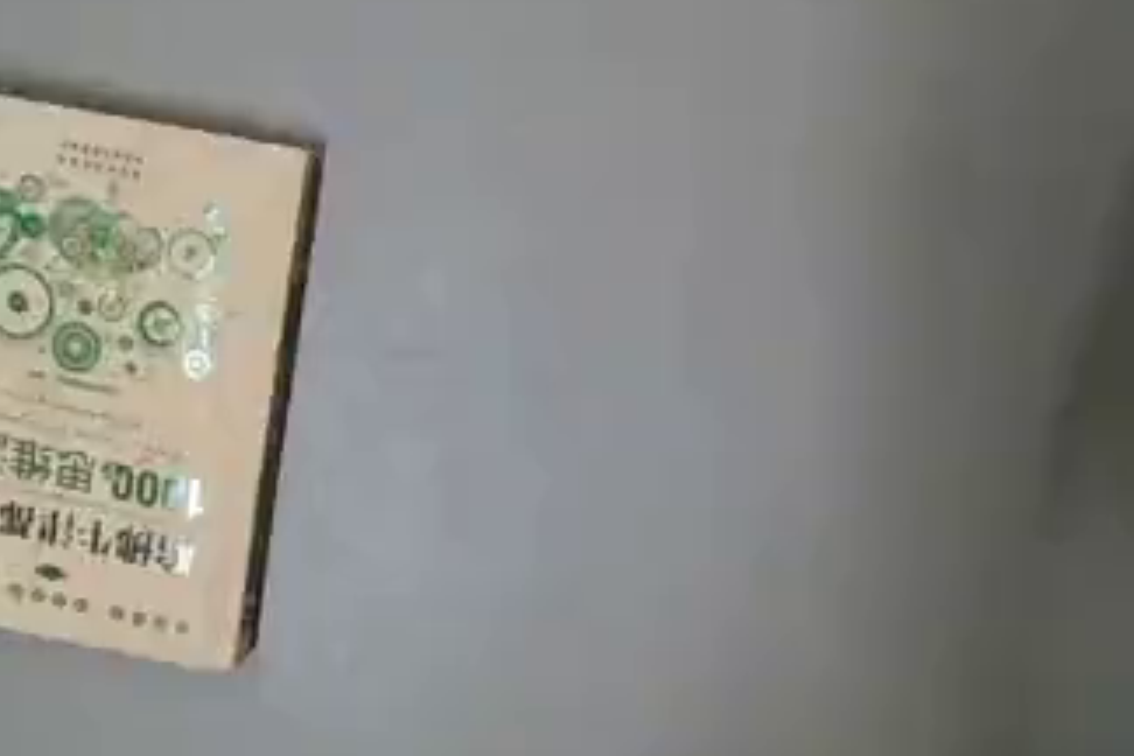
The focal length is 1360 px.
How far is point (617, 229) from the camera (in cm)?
56.4
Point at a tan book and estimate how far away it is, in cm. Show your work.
Location: (96, 271)
Endpoints: (42, 636), (111, 115)
Size in the image = sqrt((111 - 42)**2 + (636 - 115)**2) = 526 px
Physical size ~ 23.0 cm
Depth = focal length * physical size / size in the image = 1360 * 23.0 / 526 = 59.5 cm
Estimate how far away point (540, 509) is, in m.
0.589
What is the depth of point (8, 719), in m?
0.623
